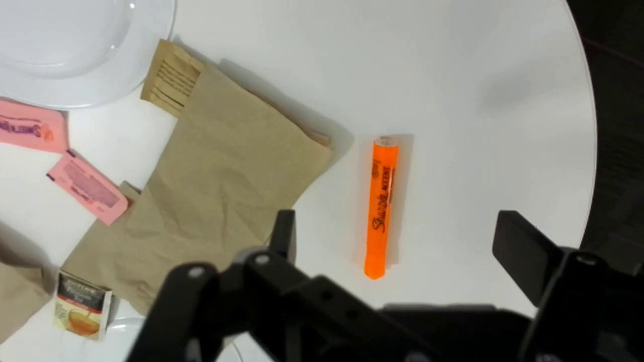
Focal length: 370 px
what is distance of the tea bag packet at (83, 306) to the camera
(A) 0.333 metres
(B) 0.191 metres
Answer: (A) 0.333 metres
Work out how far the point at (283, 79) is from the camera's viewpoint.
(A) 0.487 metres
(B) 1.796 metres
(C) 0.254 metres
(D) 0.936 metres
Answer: (C) 0.254 metres
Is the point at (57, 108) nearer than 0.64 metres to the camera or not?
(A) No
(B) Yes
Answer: (B) Yes
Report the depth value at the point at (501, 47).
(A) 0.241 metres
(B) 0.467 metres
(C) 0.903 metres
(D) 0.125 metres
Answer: (A) 0.241 metres
